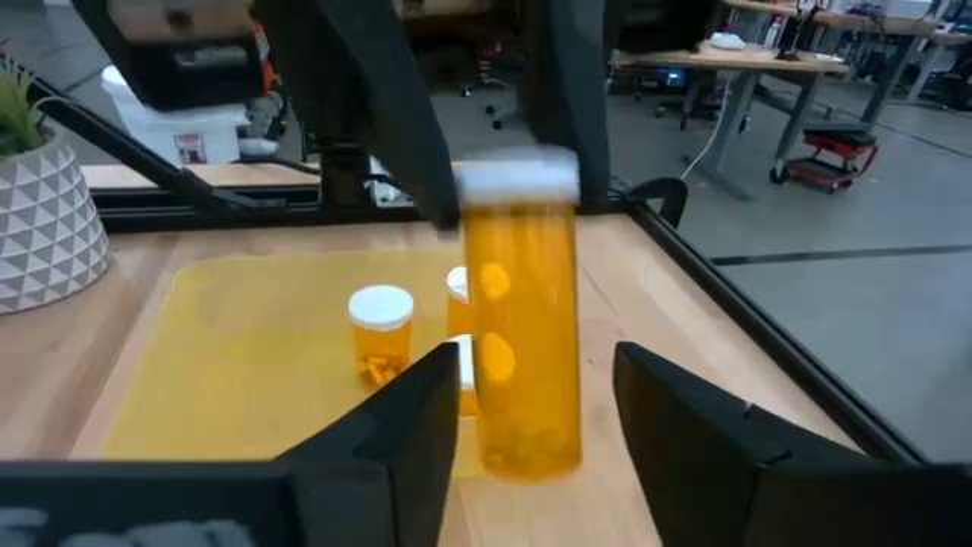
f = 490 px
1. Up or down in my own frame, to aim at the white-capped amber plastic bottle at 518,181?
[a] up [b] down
a
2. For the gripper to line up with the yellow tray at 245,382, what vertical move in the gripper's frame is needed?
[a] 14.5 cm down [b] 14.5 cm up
a
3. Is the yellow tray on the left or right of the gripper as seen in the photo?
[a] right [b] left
b
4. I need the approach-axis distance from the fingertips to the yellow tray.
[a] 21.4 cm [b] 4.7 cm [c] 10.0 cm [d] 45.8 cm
a
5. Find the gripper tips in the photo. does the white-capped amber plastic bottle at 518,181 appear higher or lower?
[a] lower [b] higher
b
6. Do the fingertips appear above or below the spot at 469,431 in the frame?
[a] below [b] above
b
